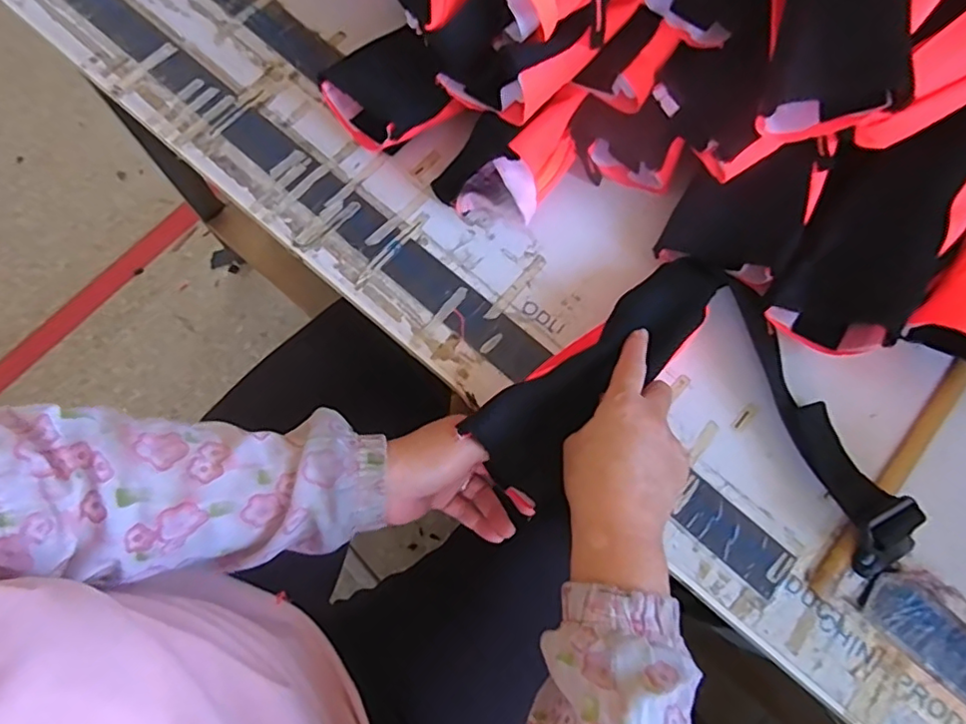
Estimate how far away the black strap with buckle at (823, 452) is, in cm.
44.6
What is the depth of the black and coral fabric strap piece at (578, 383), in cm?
43.8
